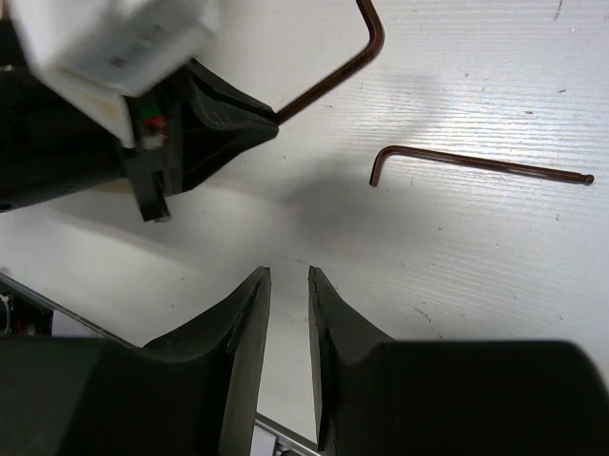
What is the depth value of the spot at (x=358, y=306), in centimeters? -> Approximately 31.1 centimeters.
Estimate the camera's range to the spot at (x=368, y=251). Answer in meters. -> Approximately 0.306 meters.
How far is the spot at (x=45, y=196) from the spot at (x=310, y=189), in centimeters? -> Approximately 20.8 centimeters.
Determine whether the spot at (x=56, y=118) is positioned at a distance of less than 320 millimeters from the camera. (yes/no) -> Yes.
